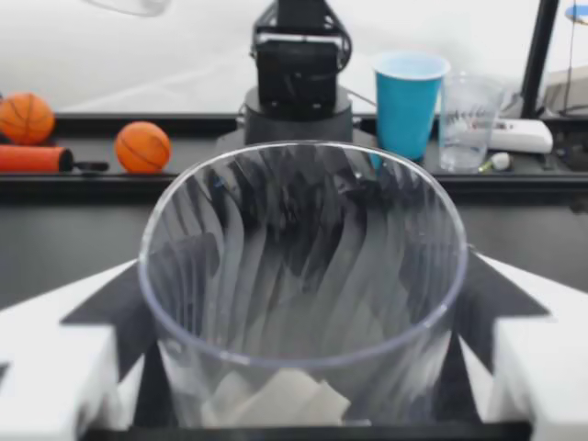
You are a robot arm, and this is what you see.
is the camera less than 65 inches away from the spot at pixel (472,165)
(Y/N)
Y
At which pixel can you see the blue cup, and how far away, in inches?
(409,96), 26.4 inches
